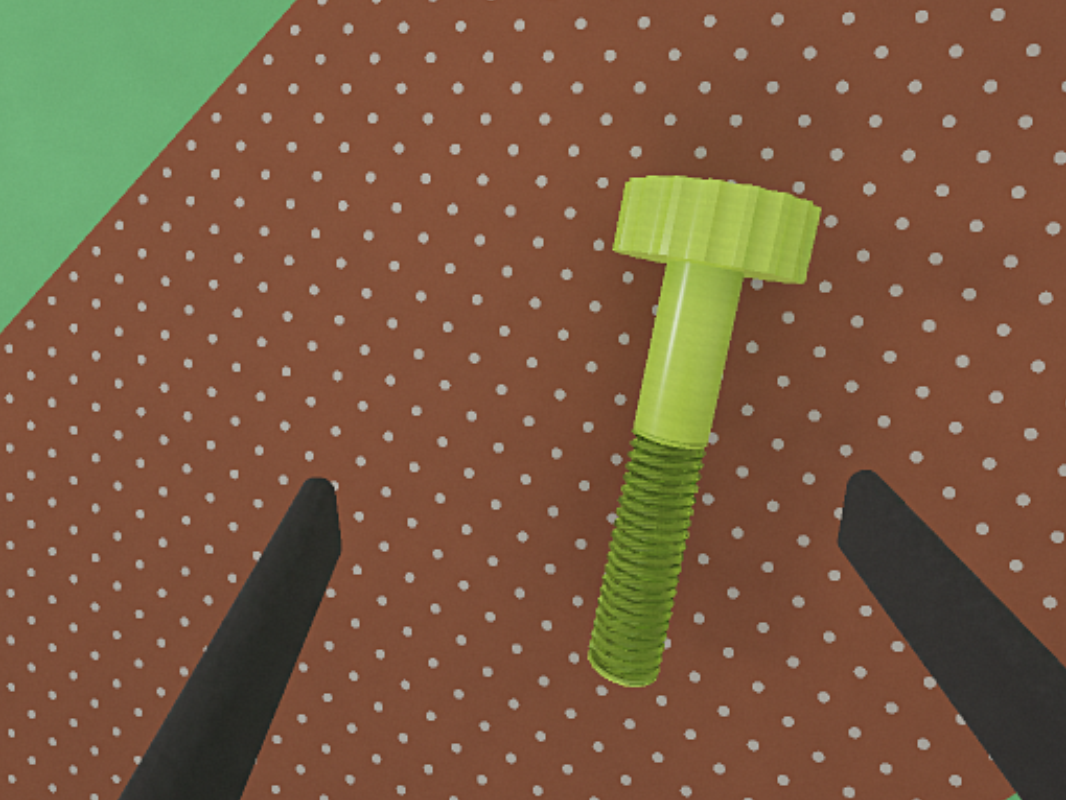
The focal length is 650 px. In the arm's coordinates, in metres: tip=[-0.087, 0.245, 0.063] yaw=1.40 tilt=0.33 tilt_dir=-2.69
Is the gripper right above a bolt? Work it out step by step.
Bolt: pixel (682, 385)
Where the gripper would land: (621, 405)
Error right in the picture ≈ 0.016 m
Error up in the picture ≈ 0.012 m
Picture right, in the arm's axes = (cos(yaw), sin(yaw)) = (cos(1.40), sin(1.40)) = (0.170, 0.985)
Picture up, in the arm's axes = (-sin(yaw), cos(yaw)) = (-0.985, 0.170)
Move = error right × picture right + error up × picture up = 0.016 × (0.170, 0.985) + 0.012 × (-0.985, 0.170) = (-0.009, 0.018) m
Target = tip + move = (-0.087, 0.245) + (-0.009, 0.018) = (-0.096, 0.263) m
Distance to move = √((-0.009)² + 0.018²) = 0.02012 m
Lined up (within 0.02 m)? 0.02012 ≥ 0.02, so no
